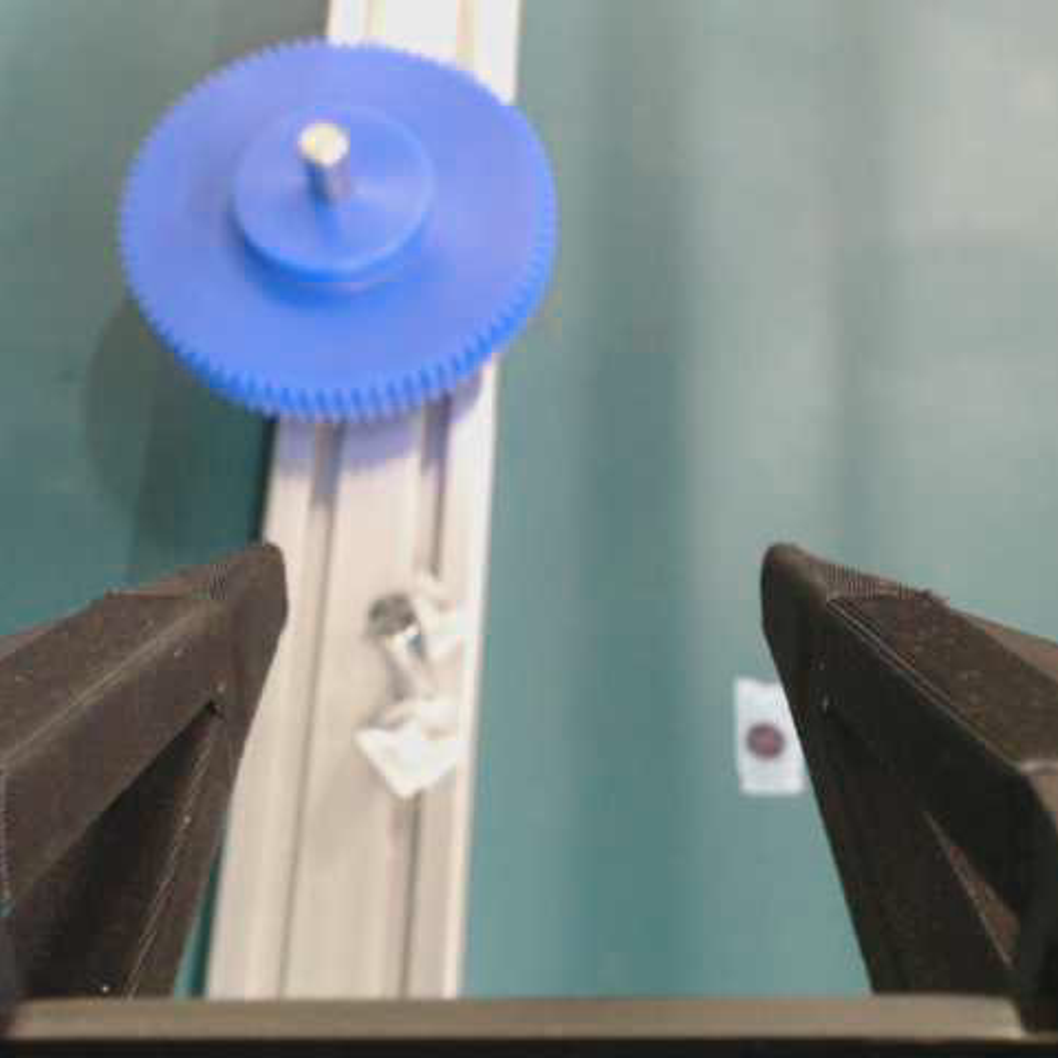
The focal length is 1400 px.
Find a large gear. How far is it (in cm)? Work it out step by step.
Position in the image: (344, 298)
Edges: (121, 210), (553, 255)
Size in pixels = √((553 - 121)² + (255 - 210)²) = 434 px
Real size ≈ 11.8 cm
Depth = focal length · real size / size in pixels = 1400 · 11.8 / 434 = 38.1 cm
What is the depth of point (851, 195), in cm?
44.9
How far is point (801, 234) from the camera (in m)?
0.444
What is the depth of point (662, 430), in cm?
41.8
